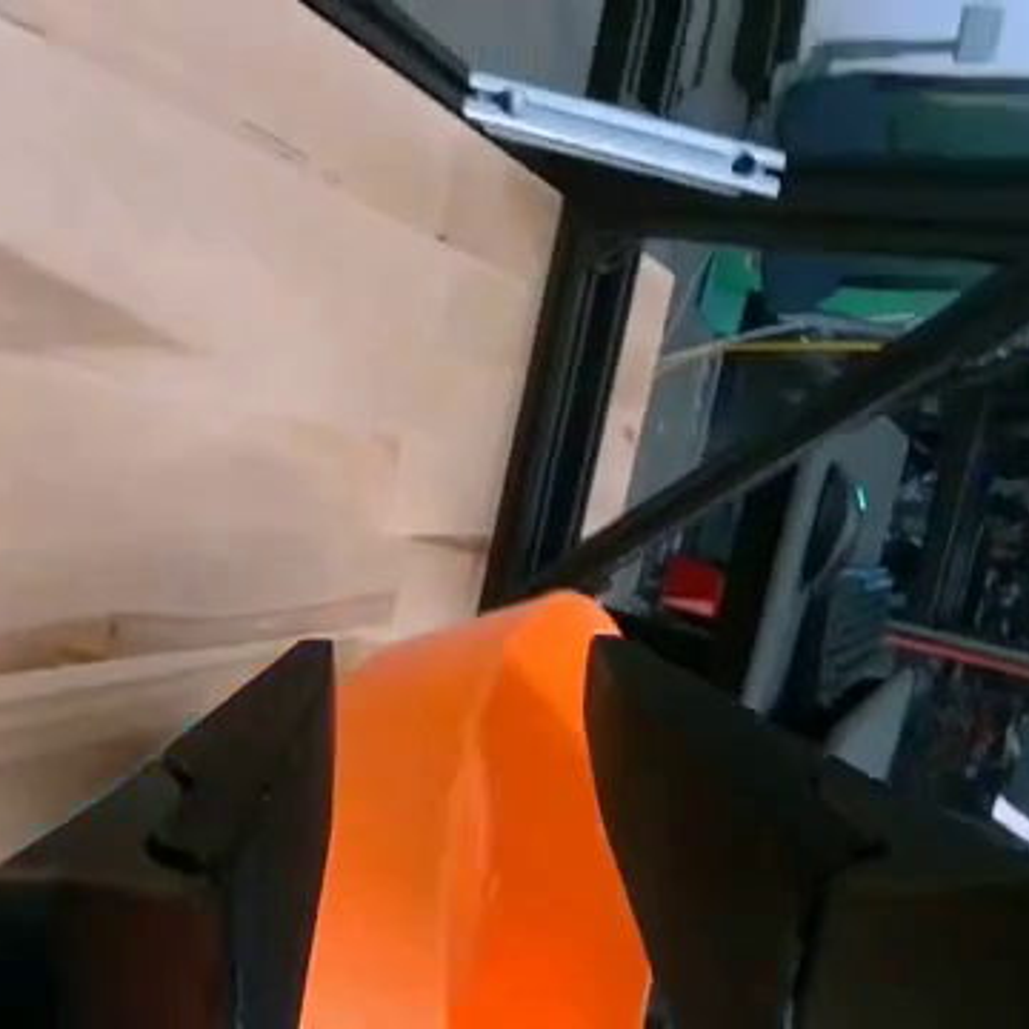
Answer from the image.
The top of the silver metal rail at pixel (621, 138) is 10.3 cm above the table.
